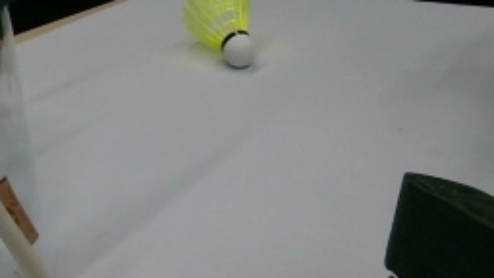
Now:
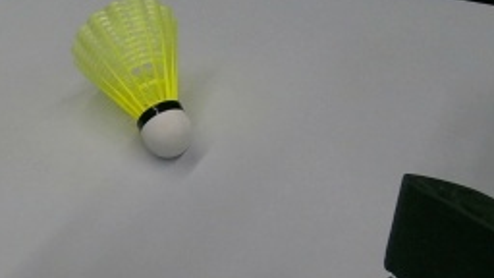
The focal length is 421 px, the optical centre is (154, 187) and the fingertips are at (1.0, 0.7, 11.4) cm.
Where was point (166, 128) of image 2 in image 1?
[239, 43]
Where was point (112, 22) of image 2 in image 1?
out of view
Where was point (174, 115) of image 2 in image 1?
[244, 37]
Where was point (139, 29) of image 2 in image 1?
out of view
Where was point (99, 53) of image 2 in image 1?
[200, 6]
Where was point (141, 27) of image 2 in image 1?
out of view
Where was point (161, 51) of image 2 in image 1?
[238, 4]
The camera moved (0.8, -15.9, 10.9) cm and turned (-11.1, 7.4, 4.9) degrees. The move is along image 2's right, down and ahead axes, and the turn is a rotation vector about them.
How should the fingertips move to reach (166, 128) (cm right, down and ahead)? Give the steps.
In image 1: (239, 43)
Lens distortion: small
Without the rotation = (239, 43) rotated by (11.1, -7.4, -4.9) degrees = (172, -58)
Disparity in y = -58 − 128 = -186 px
Pixels from centre = -58 − 187 = -245 px
Depth = (focal length × move down − pixels from centre × move ahead) / disparity = (421 × (-15.9) − (-245) × 10.9) / (-186) = (-6693.9 − (-2670.5)) / (-186) = -4023.4 / (-186) = 21.6 cm
Right of the camera = (x − centre x) × depth / focal length = (166 − 154) × 21.6 / 421 = 0.6 cm
Down from the camera = (y − centre y) × depth / focal length = (128 − 187) × 21.6 / 421 = -3.0 cm
From the fingertips = (right, down, depth) − fingertips = (0.6, -3.0, 21.6) − (1.0, 0.7, 11.4) = (-0.4, -3.7, 10.2) cm
If I closed now, would that point be between the fingertips? no
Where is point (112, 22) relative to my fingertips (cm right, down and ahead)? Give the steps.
In image 1: out of view, so can't triangulate
Depth ≈ 22.2 cm
Right of the camera = (x − centre x) × depth / focal length = (112 − 154) × 22.2 / 421 = -2.2 cm
Down from the camera = (y − centre y) × depth / focal length = (22 − 187) × 22.2 / 421 = -8.7 cm
From the fingertips = (right, down, depth) − fingertips = (-2.2, -8.7, 22.2) − (1.0, 0.7, 11.4) = (-3.2, -9.4, 10.8) cm
If I closed now, would that point be between the fingertips? no
